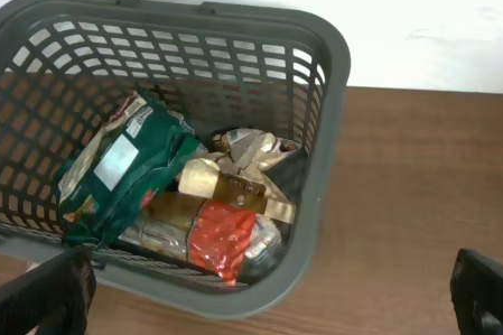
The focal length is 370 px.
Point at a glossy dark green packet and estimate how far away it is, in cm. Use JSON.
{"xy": [140, 149], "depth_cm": 44.3}
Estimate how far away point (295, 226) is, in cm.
28.9
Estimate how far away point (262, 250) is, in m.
0.46
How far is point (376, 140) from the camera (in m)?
0.62
